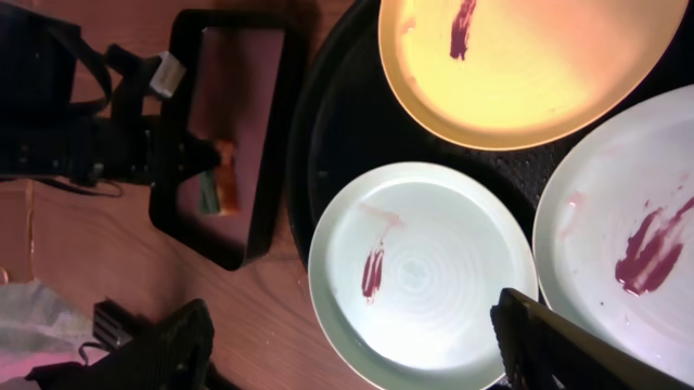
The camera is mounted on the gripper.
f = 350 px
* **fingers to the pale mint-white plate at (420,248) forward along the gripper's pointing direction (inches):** 7.0
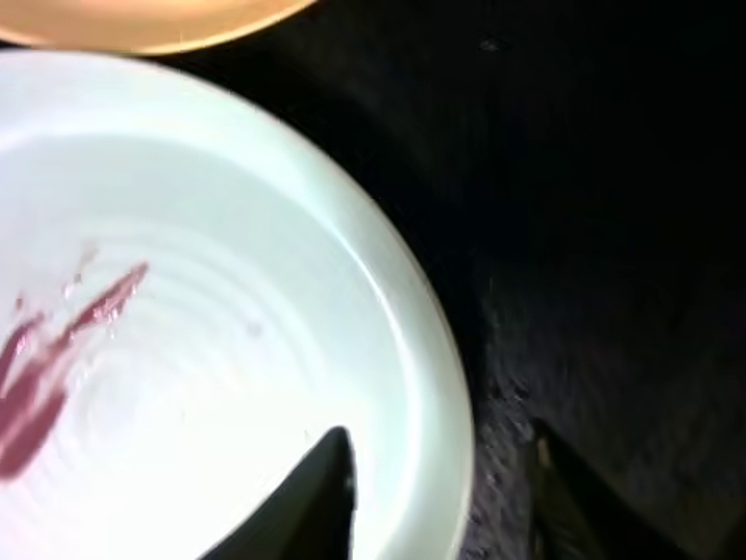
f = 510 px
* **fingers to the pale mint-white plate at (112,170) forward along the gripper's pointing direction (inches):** 2.1
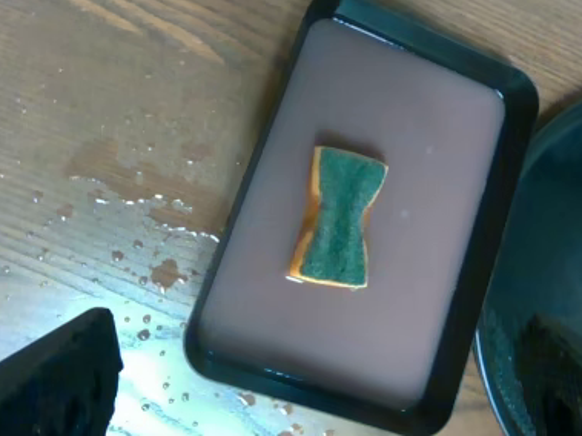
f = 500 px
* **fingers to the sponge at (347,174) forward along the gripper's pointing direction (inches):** 9.4
